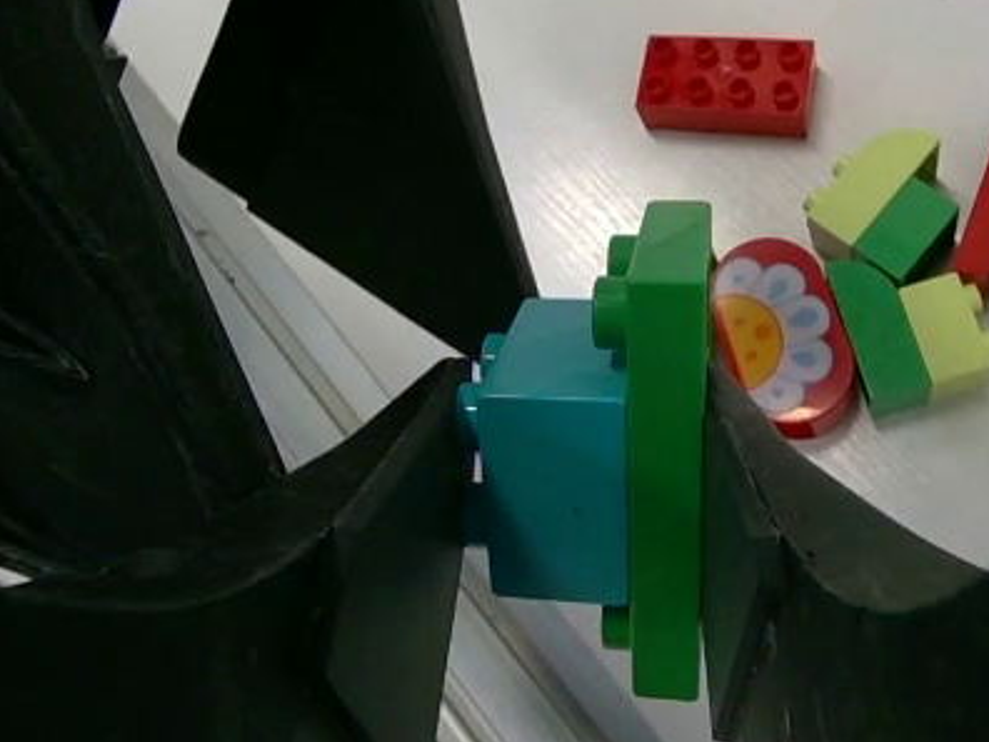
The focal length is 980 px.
Question: If a person carried the red brick at (728, 86) to the green plate at (660, 443), would they be moving it farther from the camera or closer to the camera?
Answer: Closer

Question: Given a maximum jaw aperture of 6.7 centimetres, is the red brick at (728, 86) too wide to be grasped between the jaws? Reply YES or NO.
Answer: NO

Question: In the photo, compared with the green plate at (660, 443), is the red brick at (728, 86) down or up?
Answer: Up

